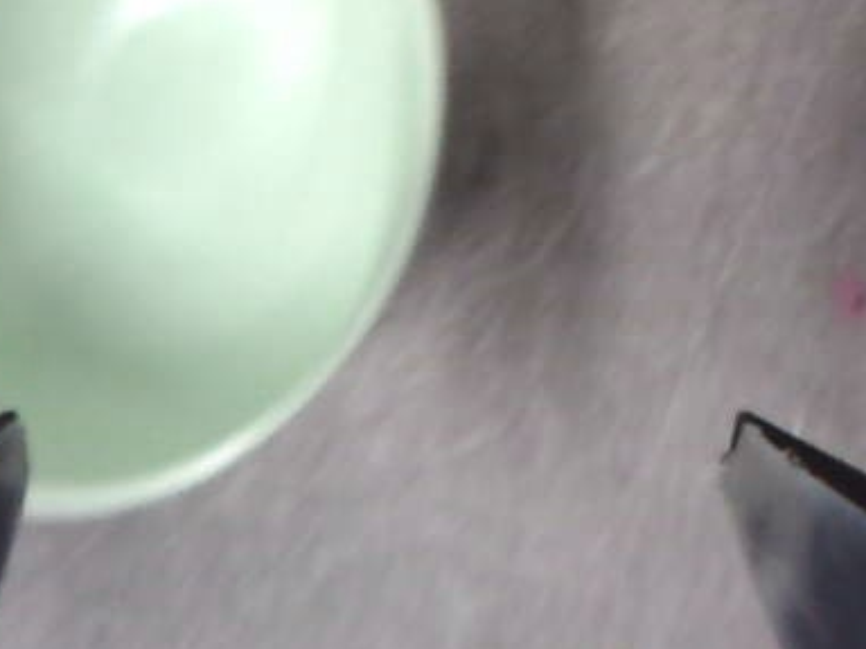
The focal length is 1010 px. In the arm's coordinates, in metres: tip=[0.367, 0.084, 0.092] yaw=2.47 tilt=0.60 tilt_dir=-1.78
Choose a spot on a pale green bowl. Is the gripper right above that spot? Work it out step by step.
Pale green bowl: pixel (100, 89)
Spot straight below the gripper: (491, 428)
Error right in the image ≈ -0.092 m
Error up in the image ≈ 0.077 m
Image right, in the arm's axes = (cos(yaw), sin(yaw)) = (cos(2.47), sin(2.47)) = (-0.783, 0.622)
Image up, in the arm's axes = (-sin(yaw), cos(yaw)) = (-0.622, -0.783)
Move = error right × image right + error up × image up = -0.092 × (-0.783, 0.622) + 0.077 × (-0.622, -0.783) = (0.024, -0.118) m
Target = tip + move = (0.367, 0.084) + (0.024, -0.118) = (0.391, -0.034) m
Length of the move = √(0.024² + (-0.118)²) = 0.120 m
Lined up (within 0.02 m)? 0.120 ≥ 0.02, so no
